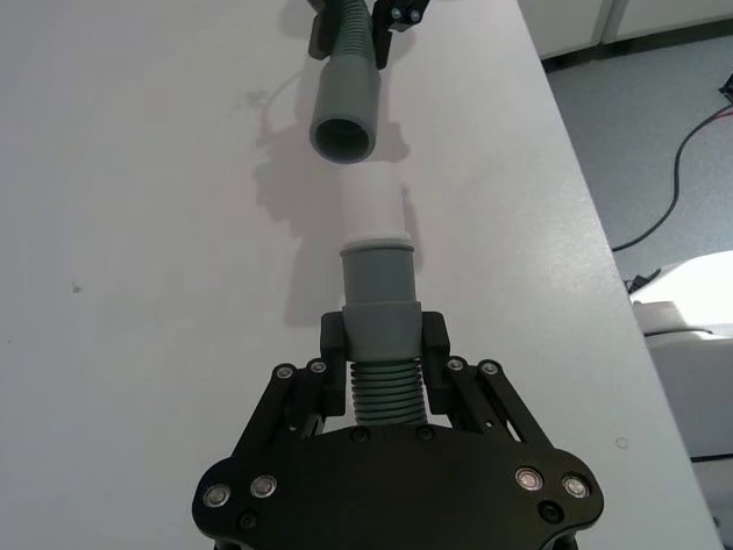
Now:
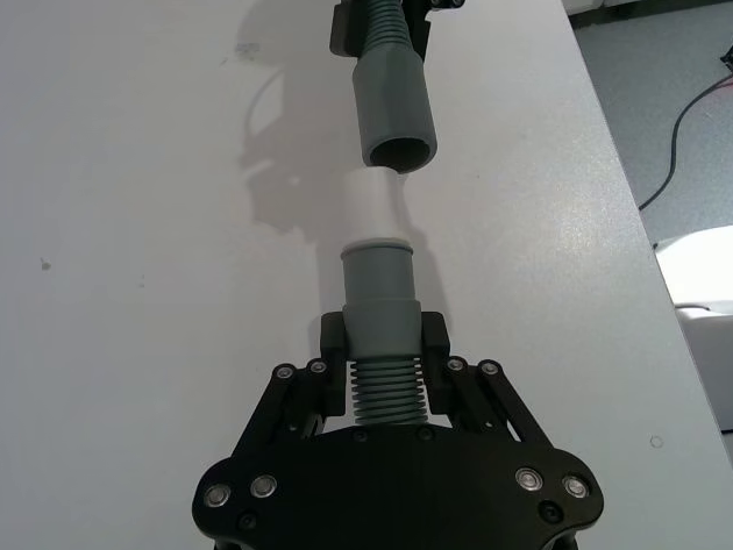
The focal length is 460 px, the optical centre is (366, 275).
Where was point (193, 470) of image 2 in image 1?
[198, 474]
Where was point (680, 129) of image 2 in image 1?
[682, 157]
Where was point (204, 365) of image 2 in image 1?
[210, 378]
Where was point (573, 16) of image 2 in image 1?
[570, 54]
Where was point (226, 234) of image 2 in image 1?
[233, 259]
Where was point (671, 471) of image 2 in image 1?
[639, 474]
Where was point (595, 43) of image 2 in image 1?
[594, 77]
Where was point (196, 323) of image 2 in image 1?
[204, 340]
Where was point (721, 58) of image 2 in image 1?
[720, 89]
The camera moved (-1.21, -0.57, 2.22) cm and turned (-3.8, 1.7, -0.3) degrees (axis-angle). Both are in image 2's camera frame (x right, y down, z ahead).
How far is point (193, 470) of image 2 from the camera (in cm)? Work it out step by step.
In image 1: (198, 474)
Lens distortion: small
Without the rotation = (198, 474) rotated by (3.8, -1.7, 0.3) degrees = (186, 440)
Disparity in y = 440 - 470 = -30 px
Pixels from centre = 440 - 275 = 165 px
Depth = (focal length * move down - pixels from centre * move ahead) / disparity = (460 * (-0.57) - 165 * 2.22) / (-30) = (-262.2 - 366.3) / (-30) = -628.5 / (-30) = 20.9 cm
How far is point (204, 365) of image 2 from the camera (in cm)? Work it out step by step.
In image 1: (210, 378)
Lens distortion: small
Without the rotation = (210, 378) rotated by (3.8, -1.7, 0.3) degrees = (196, 346)
Disparity in y = 346 - 365 = -19 px
Pixels from centre = 346 - 275 = 71 px
Depth = (focal length * move down - pixels from centre * move ahead) / disparity = (460 * (-0.57) - 71 * 2.22) / (-19) = (-262.2 - 157.62) / (-19) = -419.82 / (-19) = 22.1 cm
